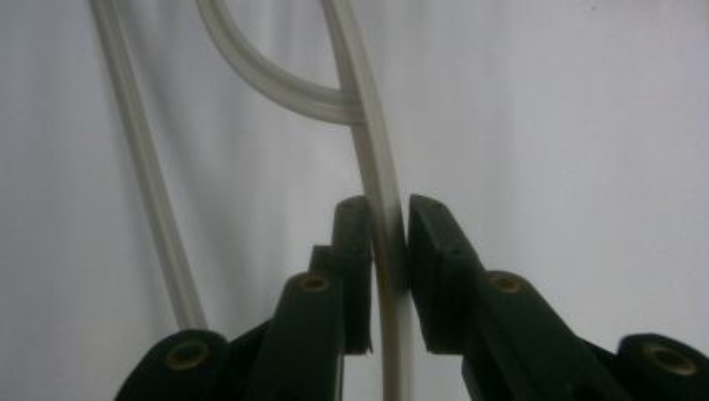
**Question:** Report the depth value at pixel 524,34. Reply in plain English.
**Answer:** Pixel 524,34 is at a depth of 9.9 in.

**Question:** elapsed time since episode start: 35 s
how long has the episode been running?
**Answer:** It has been running for 35 s.

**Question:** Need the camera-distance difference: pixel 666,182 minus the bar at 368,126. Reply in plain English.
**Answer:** Subtracting the depth of the bar at 368,126 from that of pixel 666,182 gives 7.6 in.

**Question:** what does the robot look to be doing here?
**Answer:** It looks to be grasping, or about to grasp, an off-white rod or tube.

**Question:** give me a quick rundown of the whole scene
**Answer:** A pale, mostly plain background fills the view, with a few off-white rods or tubes in front of it, one of them curved. A black two-jaw gripper comes in from the bottom, with its jaws on either side of one of the rods.

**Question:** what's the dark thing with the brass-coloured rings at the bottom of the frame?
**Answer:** It's a two-jaw gripper.

